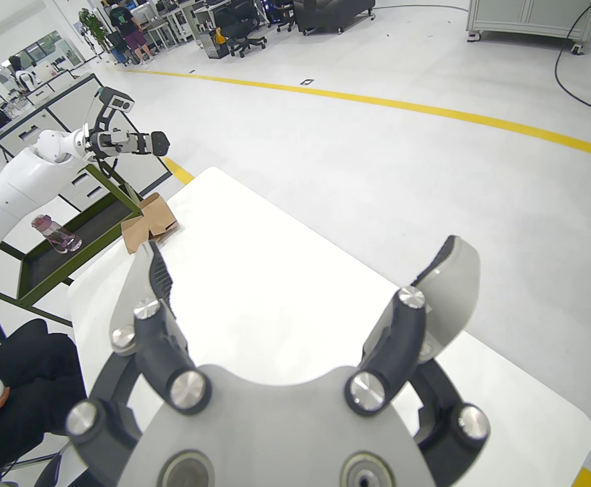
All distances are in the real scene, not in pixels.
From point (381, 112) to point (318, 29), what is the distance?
9.304 feet

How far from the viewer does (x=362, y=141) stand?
165.7 centimetres

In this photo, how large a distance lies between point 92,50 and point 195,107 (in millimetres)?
5460

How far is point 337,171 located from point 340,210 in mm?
346

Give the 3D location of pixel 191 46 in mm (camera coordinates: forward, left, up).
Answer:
(4768, 2357, 4434)

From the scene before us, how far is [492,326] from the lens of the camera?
88.6cm

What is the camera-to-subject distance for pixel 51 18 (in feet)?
13.785

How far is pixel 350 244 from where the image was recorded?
1231mm

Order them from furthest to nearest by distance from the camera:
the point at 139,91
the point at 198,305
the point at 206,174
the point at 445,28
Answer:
the point at 139,91
the point at 445,28
the point at 206,174
the point at 198,305

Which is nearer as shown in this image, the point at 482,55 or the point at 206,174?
the point at 206,174

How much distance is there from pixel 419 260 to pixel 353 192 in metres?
0.549

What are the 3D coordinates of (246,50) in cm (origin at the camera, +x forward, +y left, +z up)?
(357.2, 82.9, 318.3)

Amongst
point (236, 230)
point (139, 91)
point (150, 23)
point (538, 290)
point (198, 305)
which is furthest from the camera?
point (150, 23)

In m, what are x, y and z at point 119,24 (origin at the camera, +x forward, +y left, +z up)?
(4.106, 3.637, 4.515)

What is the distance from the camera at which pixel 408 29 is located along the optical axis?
2.640 metres

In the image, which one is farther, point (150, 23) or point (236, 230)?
point (150, 23)

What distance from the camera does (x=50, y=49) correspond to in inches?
177.69

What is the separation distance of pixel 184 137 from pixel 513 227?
9.014ft

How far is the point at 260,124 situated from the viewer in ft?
6.992

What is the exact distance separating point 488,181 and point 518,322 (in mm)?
750

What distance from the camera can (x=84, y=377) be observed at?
0.502 m

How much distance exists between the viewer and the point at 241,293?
1.697 ft

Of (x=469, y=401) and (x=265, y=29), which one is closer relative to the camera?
(x=469, y=401)
